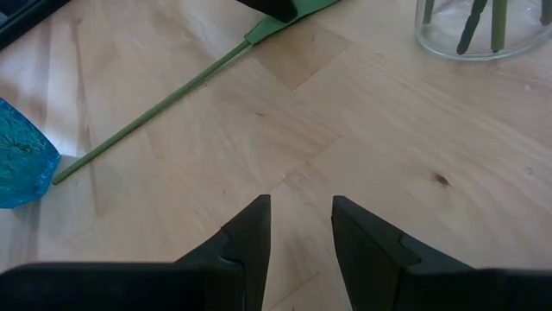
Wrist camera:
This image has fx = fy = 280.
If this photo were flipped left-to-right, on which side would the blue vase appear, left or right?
Right
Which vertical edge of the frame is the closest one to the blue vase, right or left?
Left
